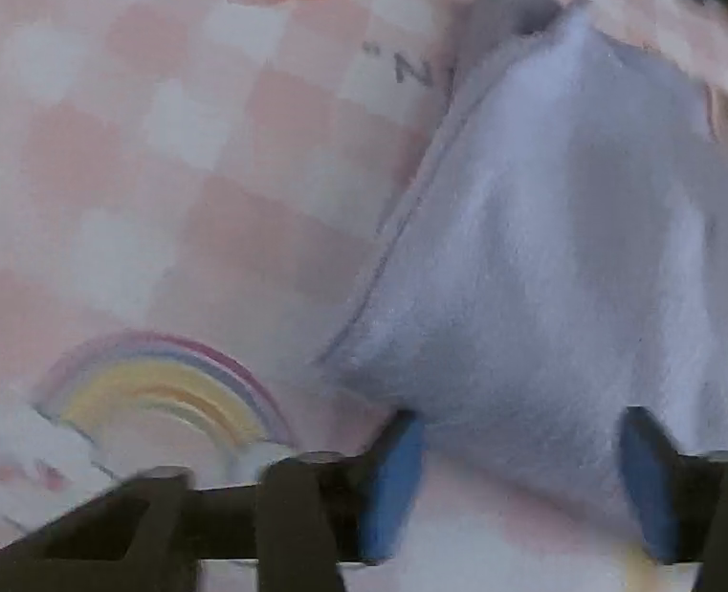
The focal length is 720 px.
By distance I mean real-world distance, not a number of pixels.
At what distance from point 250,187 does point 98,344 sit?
2.55 inches

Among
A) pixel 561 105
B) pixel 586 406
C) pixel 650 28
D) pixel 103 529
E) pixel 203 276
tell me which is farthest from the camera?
pixel 650 28

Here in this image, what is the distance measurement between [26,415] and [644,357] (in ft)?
0.498

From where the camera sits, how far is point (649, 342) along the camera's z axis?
177mm

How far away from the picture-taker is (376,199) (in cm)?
21.7

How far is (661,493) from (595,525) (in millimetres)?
101

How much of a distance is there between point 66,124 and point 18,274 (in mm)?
47

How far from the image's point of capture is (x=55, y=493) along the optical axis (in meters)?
0.142

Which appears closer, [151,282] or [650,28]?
[151,282]

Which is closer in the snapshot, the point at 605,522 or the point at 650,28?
the point at 605,522

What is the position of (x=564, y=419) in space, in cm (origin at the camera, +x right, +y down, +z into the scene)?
(4.6, 2.9, 16.0)

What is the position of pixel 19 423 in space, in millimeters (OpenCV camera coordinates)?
(-78, 29, 146)

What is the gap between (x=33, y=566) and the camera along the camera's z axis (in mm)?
75

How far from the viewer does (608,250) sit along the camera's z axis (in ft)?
0.620

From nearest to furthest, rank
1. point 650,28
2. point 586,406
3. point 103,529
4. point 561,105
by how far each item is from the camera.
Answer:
point 103,529, point 586,406, point 561,105, point 650,28

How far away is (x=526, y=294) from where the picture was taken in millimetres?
171

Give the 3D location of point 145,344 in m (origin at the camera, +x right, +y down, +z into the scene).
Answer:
(-0.053, 0.012, 0.167)

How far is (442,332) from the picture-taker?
0.519 feet

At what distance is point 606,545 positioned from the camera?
18.7cm

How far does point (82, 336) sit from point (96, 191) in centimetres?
4.1

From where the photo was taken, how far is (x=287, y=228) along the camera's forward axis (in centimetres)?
19.9

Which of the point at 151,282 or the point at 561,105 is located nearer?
the point at 151,282

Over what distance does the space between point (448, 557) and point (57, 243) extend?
0.406 ft
